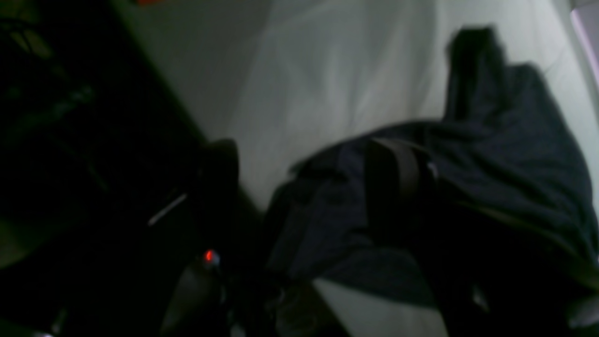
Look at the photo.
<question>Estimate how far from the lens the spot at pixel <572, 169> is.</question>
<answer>Maybe 38.6 centimeters.</answer>
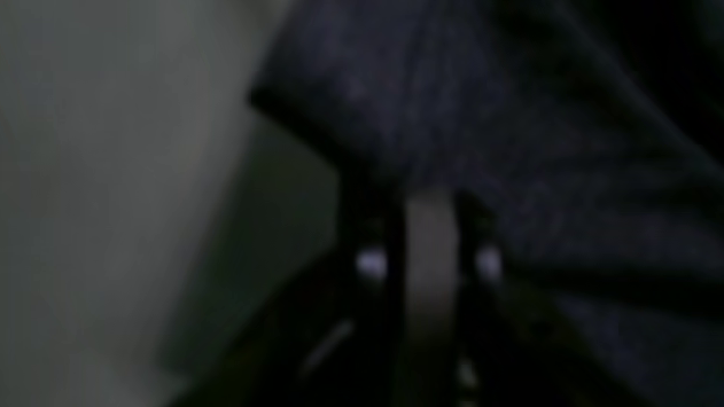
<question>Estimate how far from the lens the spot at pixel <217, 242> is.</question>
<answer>Maybe 15.7 centimeters.</answer>
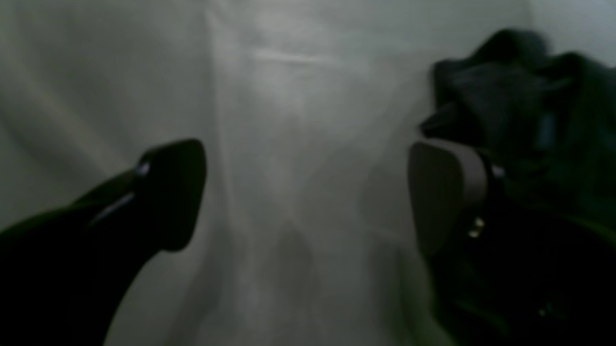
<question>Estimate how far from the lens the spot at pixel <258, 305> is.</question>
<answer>Maybe 16.7 centimeters.</answer>
